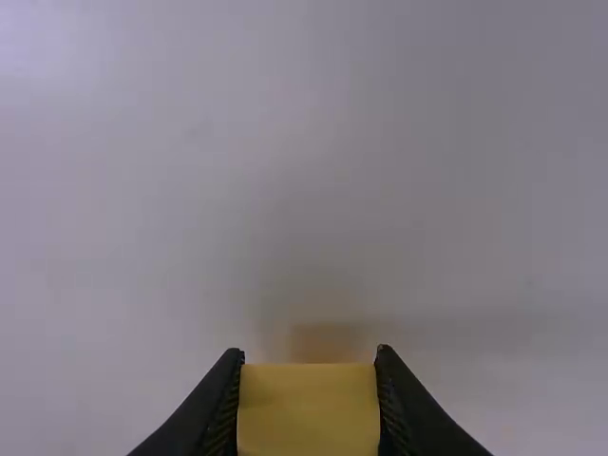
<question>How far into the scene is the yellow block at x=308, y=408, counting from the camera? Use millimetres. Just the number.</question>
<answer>84</answer>
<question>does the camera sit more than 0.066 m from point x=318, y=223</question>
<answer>Yes.</answer>
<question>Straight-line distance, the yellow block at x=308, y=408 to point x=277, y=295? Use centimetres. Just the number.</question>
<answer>3</answer>
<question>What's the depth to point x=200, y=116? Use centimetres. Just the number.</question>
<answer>9</answer>
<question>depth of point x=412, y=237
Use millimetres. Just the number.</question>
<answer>93</answer>
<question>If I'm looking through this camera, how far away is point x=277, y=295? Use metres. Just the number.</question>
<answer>0.11</answer>
